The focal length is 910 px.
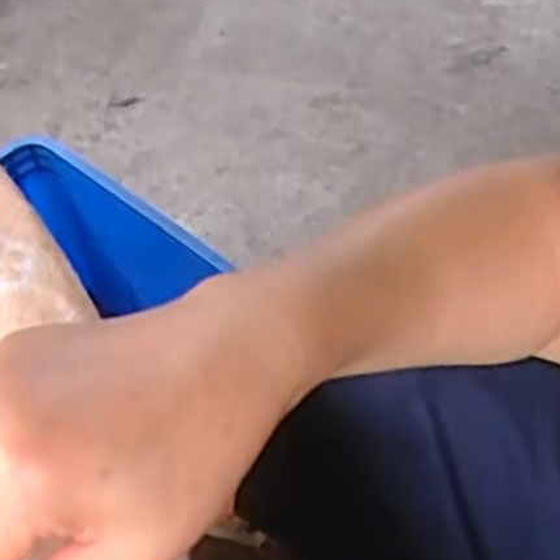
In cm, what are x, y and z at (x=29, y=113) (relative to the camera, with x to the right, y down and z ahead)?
(-41.6, -27.4, 147.2)

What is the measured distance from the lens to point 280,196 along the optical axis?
137.7cm

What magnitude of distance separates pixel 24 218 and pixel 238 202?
99.3 cm

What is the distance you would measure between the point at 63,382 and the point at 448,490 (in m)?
0.226

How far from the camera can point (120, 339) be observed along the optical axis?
26.5 cm

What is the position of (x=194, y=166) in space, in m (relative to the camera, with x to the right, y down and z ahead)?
(-0.135, -0.178, 1.423)

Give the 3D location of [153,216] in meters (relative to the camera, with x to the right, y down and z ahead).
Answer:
(-0.140, -0.071, 1.005)

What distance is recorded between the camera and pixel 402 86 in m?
1.572

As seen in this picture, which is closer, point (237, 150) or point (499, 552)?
point (499, 552)

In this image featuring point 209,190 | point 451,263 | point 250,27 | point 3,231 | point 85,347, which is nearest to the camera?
point 85,347

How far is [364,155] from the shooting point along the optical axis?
1474 mm

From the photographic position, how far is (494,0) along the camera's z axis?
1736mm

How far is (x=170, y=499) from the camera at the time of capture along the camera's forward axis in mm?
247

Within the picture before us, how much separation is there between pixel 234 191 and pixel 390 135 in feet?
0.923

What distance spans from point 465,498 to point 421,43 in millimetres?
1324

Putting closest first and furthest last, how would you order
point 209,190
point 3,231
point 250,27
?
point 3,231 < point 209,190 < point 250,27

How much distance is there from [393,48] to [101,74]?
0.519 meters

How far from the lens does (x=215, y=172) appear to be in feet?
4.666

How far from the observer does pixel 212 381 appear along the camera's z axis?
0.260m

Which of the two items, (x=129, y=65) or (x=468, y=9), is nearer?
(x=129, y=65)

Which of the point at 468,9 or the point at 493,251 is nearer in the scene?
the point at 493,251

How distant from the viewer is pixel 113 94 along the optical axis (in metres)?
1.486

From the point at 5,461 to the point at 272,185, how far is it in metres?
1.214
